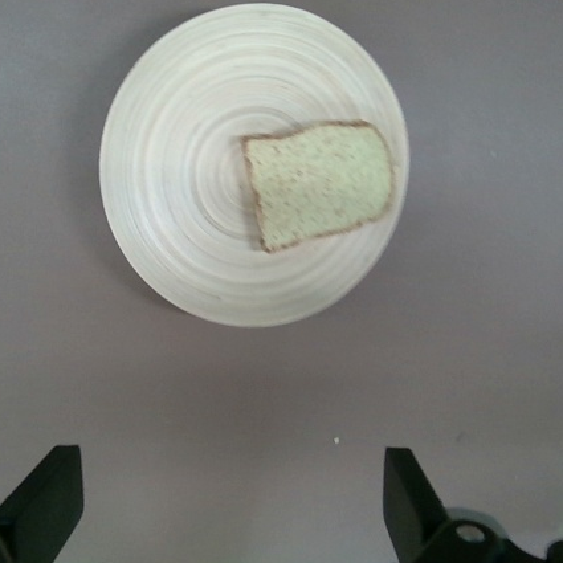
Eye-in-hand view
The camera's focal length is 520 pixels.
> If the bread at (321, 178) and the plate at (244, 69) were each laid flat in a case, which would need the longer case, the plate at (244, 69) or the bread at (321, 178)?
The plate
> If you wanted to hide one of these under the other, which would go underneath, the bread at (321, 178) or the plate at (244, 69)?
The bread
